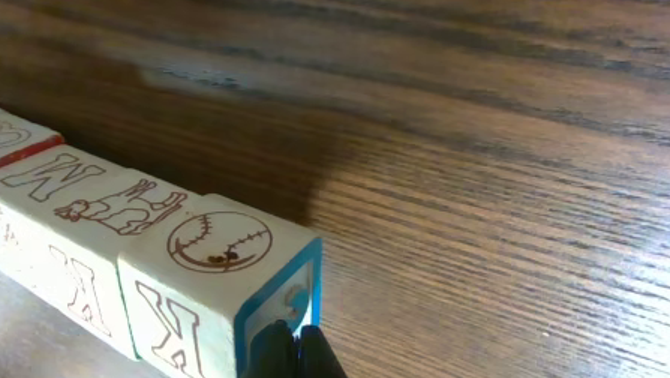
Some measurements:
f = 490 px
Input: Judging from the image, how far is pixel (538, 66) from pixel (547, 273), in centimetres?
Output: Measured point to point, pixel (538, 66) and pixel (547, 273) are 4 centimetres apart.
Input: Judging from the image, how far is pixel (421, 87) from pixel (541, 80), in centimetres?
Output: Measured point to point, pixel (421, 87) and pixel (541, 80) are 2 centimetres apart.
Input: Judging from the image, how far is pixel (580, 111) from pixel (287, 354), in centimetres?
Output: Measured point to point, pixel (580, 111) and pixel (287, 354) are 6 centimetres apart.
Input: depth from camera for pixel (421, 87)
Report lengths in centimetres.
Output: From where the picture was taken, pixel (421, 87) is about 9 centimetres away.
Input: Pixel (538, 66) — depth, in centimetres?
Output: The range from the camera to pixel (538, 66) is 8 centimetres.
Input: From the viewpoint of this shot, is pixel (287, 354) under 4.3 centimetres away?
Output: No
